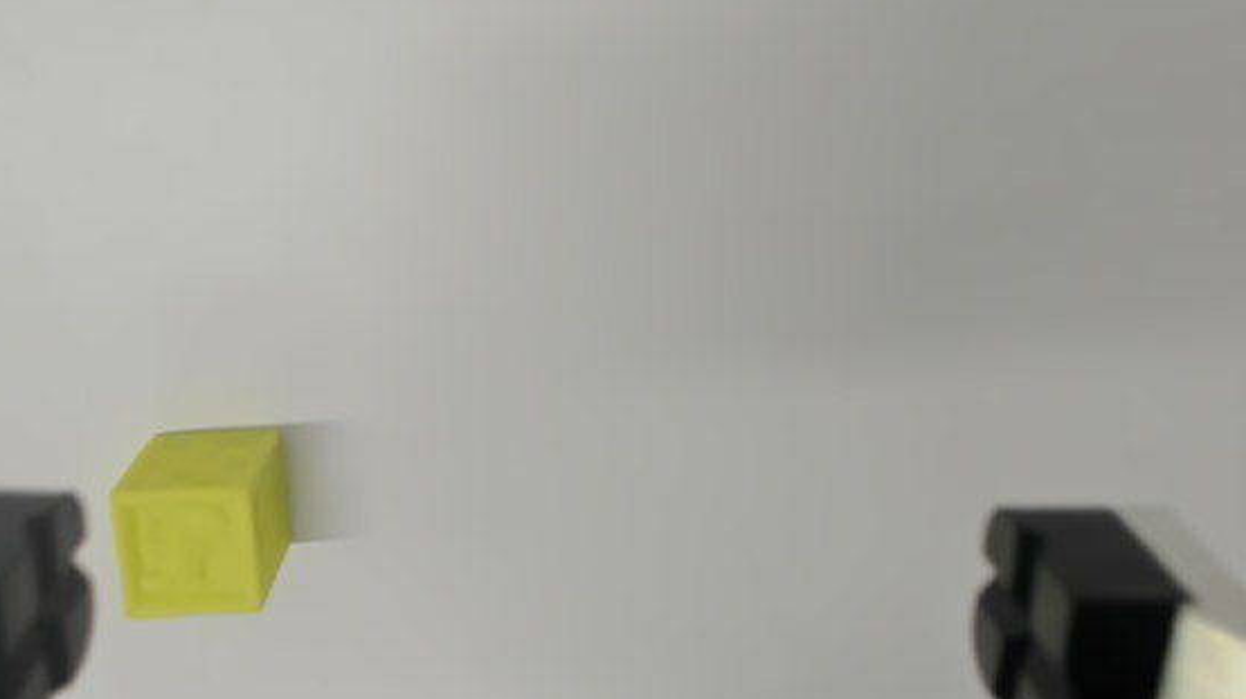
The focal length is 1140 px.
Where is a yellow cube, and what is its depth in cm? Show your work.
Pixel: (199, 504)
Edge pixels: (196, 431), (206, 611)
Apparent size = sqrt((206 - 196)^2 + (611 - 431)^2) = 180 px
Physical size ≈ 7.4 cm
Depth = focal length * physical size / apparent size = 1140 * 7.4 / 180 = 46.9 cm
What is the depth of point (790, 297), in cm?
47.6
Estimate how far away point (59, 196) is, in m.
0.467
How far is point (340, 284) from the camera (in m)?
0.475
